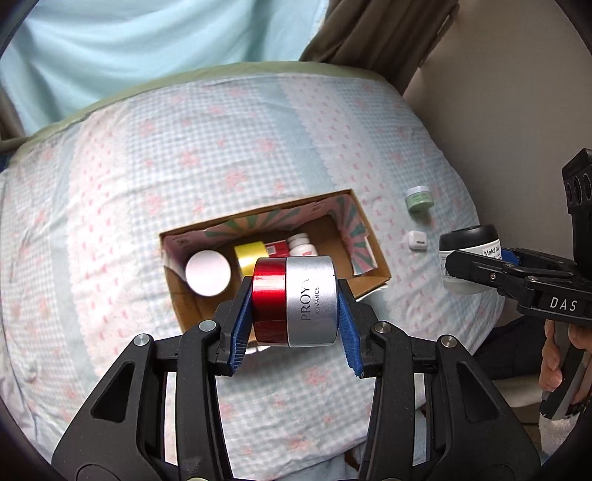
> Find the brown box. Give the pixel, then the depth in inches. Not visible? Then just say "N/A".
[376, 255], 14.1 in
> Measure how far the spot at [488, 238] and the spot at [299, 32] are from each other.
about 38.7 in
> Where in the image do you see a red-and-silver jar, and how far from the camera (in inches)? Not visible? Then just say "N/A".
[294, 302], 3.9 in
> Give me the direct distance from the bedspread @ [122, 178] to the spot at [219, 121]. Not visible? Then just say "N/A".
about 10.1 in
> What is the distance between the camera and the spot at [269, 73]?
about 22.0 in
